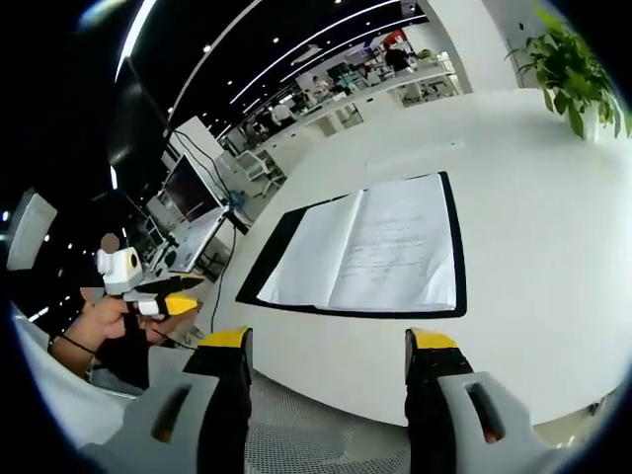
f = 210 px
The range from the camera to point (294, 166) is 285.6 centimetres.
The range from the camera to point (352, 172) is 61.4 centimetres.
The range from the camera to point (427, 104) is 76.2 centimetres.
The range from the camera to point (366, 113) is 205.2 centimetres.
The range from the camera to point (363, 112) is 205.6 centimetres.
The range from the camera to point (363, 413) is 17.7 centimetres.
